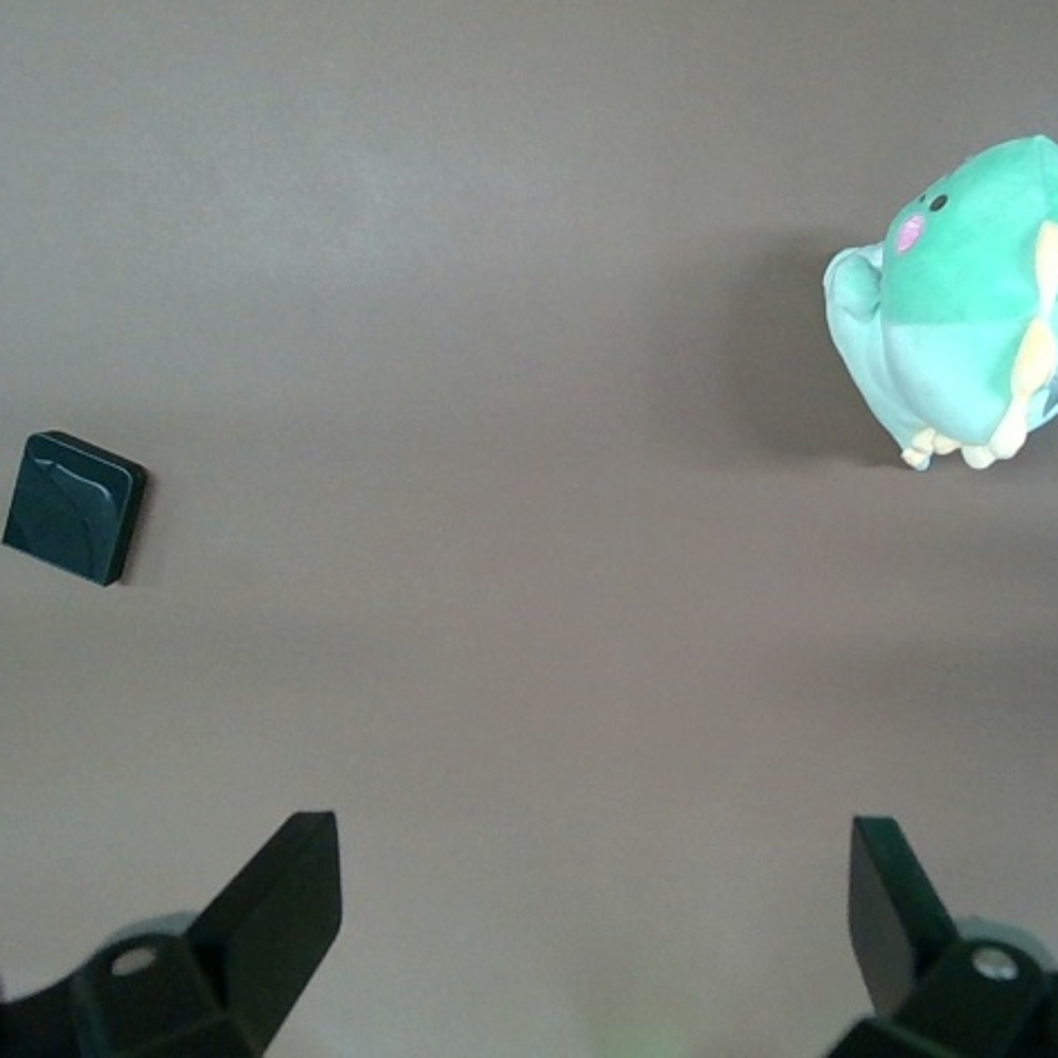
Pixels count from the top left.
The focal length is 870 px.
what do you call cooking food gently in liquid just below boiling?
simmering
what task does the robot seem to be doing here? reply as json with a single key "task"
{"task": "picking up or moving items on a flat surface"}
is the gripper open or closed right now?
it's wide open
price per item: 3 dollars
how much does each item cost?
3 dollars
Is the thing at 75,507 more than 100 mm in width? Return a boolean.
false
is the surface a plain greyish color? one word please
yes
